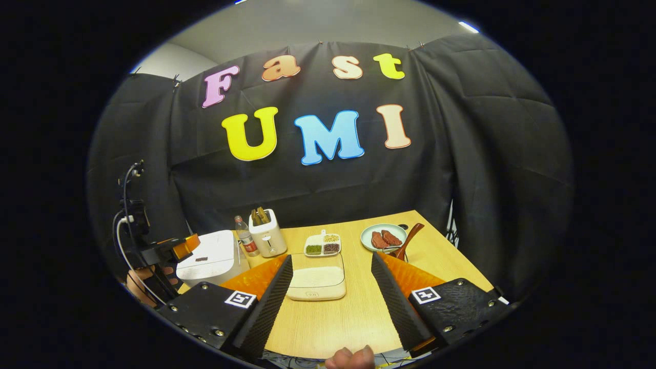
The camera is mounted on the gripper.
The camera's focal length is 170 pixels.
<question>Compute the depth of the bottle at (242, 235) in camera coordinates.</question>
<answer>58.4 centimeters</answer>
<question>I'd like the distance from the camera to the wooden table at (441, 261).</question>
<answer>43.9 centimeters</answer>
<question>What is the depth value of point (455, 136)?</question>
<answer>69.8 centimeters</answer>
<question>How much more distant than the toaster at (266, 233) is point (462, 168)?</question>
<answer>11.8 centimeters</answer>
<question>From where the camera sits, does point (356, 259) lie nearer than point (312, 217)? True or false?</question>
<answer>True</answer>
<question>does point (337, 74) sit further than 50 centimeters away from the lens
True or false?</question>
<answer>True</answer>
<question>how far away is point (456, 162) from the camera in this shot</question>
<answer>73.7 centimeters</answer>
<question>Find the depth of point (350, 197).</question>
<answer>93.7 centimeters</answer>
